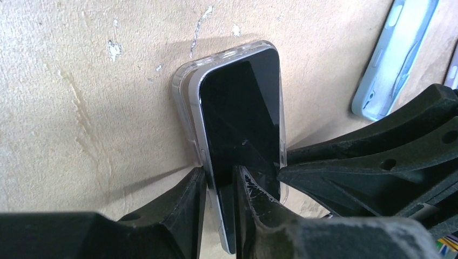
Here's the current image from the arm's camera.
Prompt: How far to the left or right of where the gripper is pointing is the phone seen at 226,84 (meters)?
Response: 0.004 m to the right

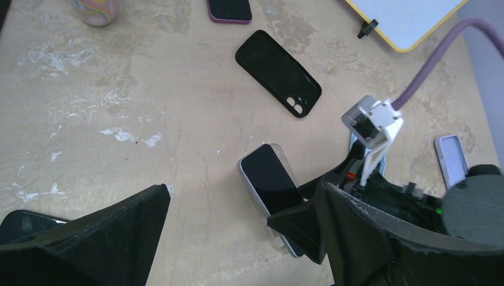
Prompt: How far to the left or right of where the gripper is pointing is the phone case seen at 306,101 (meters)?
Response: 0.094 m to the right

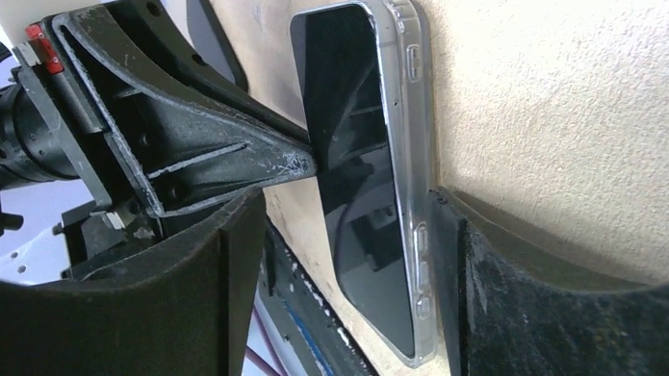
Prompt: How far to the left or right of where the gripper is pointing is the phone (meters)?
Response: 0.005 m to the right

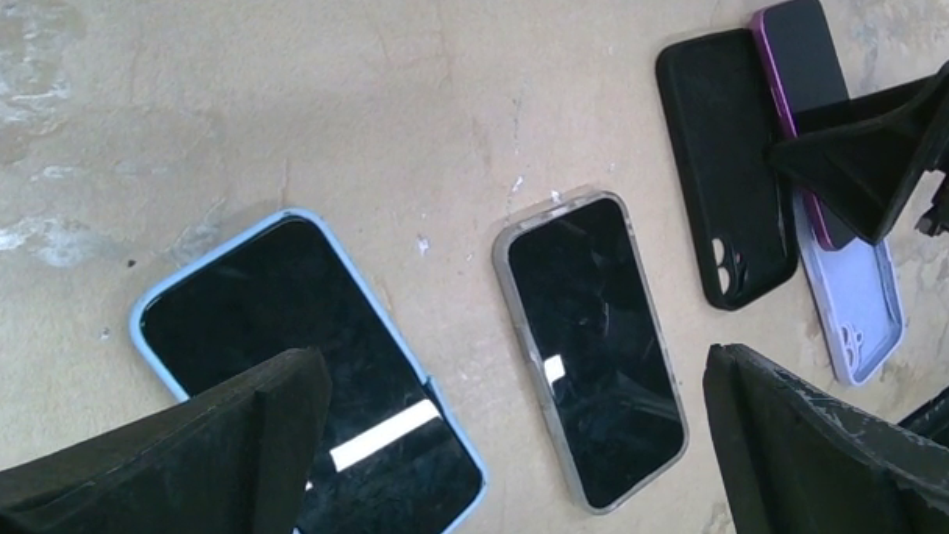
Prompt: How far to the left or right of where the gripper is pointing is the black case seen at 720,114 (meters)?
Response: 0.101 m to the right

